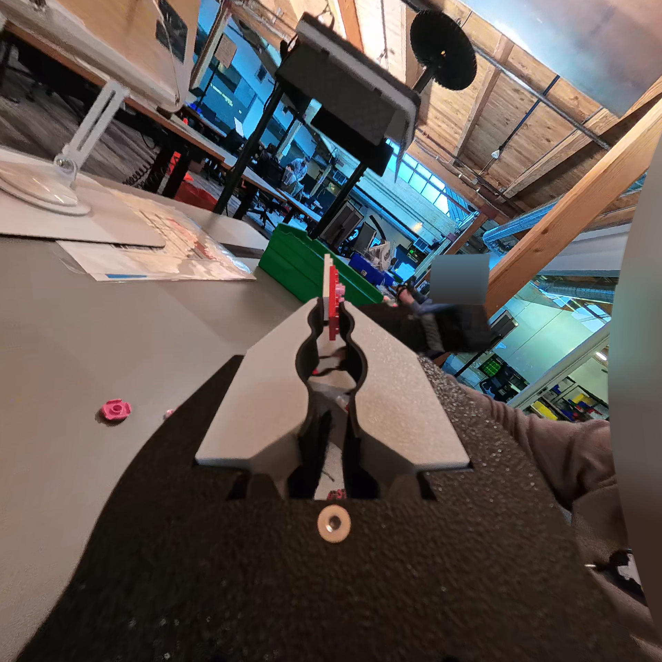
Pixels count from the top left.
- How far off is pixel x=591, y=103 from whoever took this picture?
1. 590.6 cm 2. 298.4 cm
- 2
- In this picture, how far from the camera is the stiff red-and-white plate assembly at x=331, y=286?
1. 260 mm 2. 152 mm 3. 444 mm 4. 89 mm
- 2
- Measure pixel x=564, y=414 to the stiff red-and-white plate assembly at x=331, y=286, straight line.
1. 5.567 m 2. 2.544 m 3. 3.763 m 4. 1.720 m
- 1
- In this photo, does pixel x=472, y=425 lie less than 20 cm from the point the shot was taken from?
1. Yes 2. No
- 1
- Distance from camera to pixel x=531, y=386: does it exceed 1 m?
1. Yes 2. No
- 1
